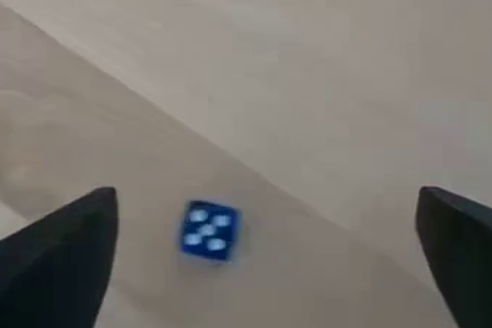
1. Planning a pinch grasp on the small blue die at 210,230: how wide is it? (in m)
0.015
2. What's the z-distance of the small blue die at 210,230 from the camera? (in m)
0.127
